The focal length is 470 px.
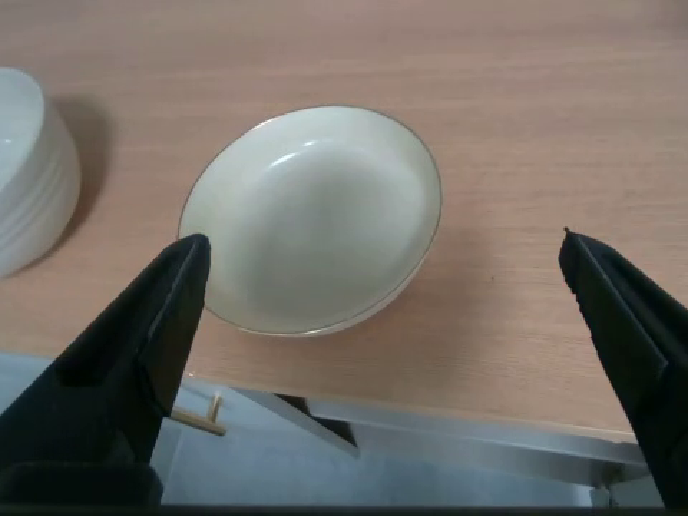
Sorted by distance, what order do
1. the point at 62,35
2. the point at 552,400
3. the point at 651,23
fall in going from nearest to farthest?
the point at 552,400
the point at 651,23
the point at 62,35

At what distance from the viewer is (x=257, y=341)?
256mm

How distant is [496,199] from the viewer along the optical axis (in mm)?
254

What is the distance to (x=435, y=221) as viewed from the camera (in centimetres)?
23.6

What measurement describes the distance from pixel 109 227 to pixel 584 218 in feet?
0.990

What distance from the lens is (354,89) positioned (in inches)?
12.81

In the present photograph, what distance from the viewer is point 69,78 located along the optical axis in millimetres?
415

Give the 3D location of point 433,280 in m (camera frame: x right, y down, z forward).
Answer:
(0.046, 0.012, 0.241)

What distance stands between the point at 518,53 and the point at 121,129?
0.984 feet

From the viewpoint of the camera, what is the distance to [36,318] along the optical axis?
0.310 m

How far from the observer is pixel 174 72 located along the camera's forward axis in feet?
1.259

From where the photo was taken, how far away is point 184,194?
12.80 inches

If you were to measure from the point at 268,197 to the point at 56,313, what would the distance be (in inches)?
6.32

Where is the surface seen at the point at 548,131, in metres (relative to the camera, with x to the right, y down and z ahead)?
(0.118, -0.073, 0.266)

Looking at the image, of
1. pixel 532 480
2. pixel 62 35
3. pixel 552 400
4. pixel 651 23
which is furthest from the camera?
pixel 532 480

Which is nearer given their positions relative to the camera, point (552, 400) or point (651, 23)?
point (552, 400)

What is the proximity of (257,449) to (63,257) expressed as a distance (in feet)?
2.462

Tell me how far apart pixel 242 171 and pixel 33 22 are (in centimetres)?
34.8

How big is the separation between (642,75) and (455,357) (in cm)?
20.2

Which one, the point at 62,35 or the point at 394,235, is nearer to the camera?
the point at 394,235

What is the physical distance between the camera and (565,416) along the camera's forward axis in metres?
0.200

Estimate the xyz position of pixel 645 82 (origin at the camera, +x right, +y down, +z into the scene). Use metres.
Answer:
(0.175, -0.102, 0.264)

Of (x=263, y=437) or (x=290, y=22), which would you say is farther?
(x=263, y=437)
